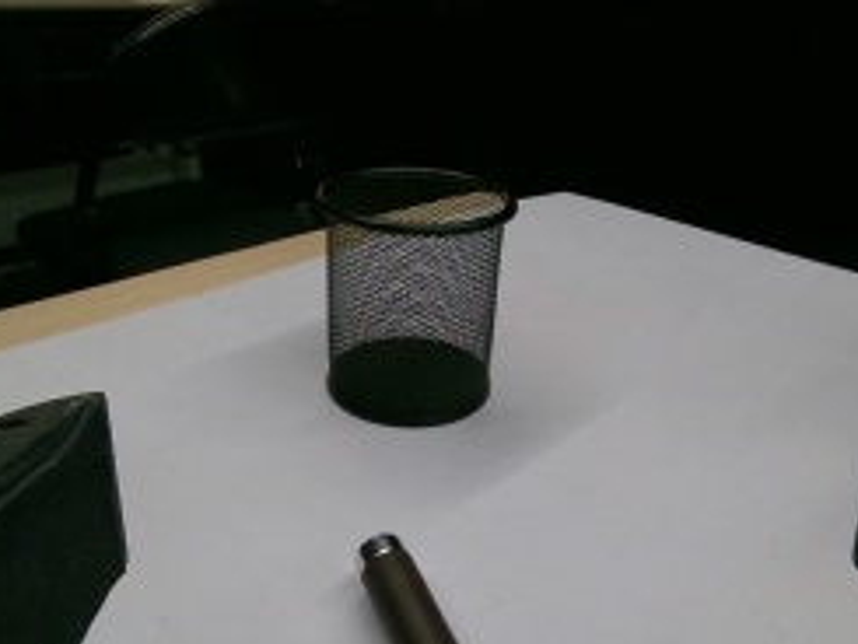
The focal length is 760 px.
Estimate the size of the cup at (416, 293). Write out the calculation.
True span ≈ 12.8 cm
Endpoints: (416, 169), (416, 425)
Apparent span = 425 - 169 = 256 px
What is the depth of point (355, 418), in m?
0.364
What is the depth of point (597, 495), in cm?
32.4
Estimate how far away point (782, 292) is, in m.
0.538
